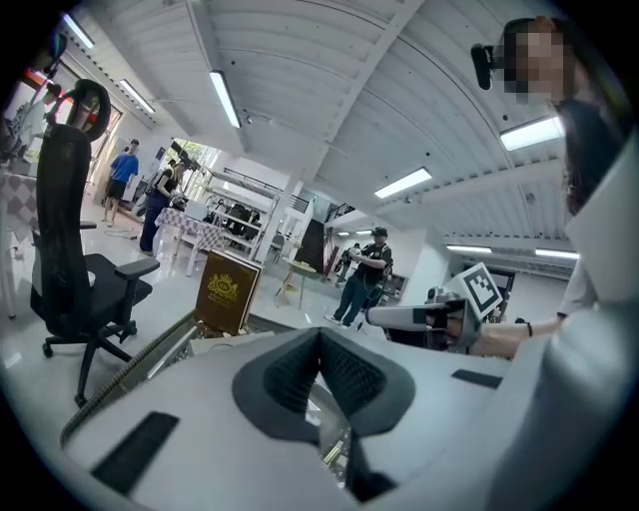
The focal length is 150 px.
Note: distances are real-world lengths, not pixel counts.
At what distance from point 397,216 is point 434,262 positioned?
1717mm

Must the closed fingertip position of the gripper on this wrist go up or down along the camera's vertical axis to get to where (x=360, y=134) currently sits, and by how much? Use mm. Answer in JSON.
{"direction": "up", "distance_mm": 1865}

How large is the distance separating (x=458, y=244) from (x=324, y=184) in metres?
4.012

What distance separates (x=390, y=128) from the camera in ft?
5.022

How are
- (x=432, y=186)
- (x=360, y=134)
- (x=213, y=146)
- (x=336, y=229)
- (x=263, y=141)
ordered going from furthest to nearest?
(x=336, y=229), (x=213, y=146), (x=263, y=141), (x=432, y=186), (x=360, y=134)

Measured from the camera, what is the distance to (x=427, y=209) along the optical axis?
114.21 inches

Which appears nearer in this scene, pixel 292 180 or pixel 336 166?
pixel 336 166

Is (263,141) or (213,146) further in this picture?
(213,146)

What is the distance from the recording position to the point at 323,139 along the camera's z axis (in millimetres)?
2132

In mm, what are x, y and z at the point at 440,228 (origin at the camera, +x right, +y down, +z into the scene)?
(3245, -724, 3331)

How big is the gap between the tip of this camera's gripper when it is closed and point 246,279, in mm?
345

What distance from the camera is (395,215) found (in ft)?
12.703

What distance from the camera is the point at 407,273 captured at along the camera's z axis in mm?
3670

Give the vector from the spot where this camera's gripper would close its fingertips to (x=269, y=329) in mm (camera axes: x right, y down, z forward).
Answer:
(-194, 228, 409)

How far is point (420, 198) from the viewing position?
2.574 m

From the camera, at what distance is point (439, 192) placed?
7.042 feet

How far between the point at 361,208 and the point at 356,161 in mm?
1656

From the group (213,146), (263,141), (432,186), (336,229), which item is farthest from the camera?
(336,229)

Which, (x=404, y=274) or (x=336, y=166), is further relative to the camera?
(x=404, y=274)

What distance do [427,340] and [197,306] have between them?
562 mm

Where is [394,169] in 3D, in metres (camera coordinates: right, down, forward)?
(1.344, -1.519, 2.278)

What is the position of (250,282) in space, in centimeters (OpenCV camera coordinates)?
(-18.7, 7.6, 38.8)

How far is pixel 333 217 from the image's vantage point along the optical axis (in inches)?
207.03

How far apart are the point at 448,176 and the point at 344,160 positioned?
1.857 meters

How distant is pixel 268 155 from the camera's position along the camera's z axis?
10.786ft

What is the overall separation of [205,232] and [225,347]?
2.050 m

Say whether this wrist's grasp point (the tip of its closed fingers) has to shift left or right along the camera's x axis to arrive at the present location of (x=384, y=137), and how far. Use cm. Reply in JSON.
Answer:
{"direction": "right", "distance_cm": 93.6}
